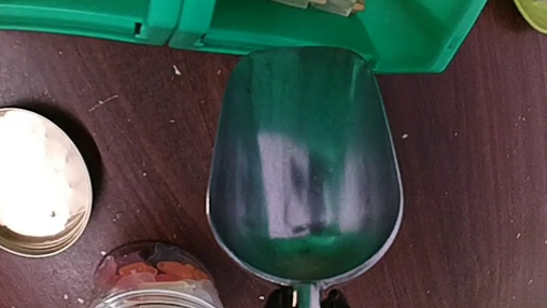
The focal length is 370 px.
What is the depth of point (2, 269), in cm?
15.7
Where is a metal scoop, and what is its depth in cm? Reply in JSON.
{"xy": [304, 194], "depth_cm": 9.7}
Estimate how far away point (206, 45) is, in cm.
16.4
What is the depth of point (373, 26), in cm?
20.5
